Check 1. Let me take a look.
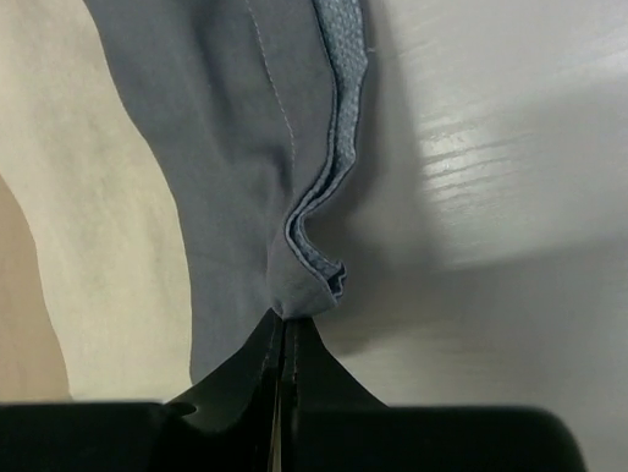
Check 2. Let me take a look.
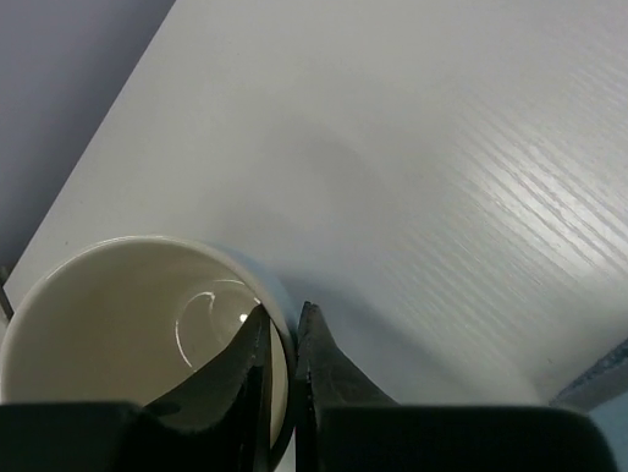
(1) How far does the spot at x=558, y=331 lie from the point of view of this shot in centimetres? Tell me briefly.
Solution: About 17.4 cm from the camera.
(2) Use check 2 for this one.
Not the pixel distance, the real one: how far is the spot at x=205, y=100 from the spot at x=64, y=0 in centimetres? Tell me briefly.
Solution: 10.4 cm
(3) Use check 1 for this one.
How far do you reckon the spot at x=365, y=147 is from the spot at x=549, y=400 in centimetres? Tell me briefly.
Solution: About 9.5 cm, straight-line.
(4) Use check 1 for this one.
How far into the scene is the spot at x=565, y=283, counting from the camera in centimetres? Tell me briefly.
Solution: Around 13.4 cm.
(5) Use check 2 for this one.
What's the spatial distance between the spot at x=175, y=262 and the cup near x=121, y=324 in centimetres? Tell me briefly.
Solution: Around 3.0 cm, point to point.
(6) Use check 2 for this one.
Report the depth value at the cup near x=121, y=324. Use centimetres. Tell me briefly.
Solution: The depth is 17.4 cm.
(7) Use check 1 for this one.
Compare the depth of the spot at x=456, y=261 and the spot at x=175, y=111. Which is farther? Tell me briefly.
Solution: The spot at x=175, y=111 is the farther one.
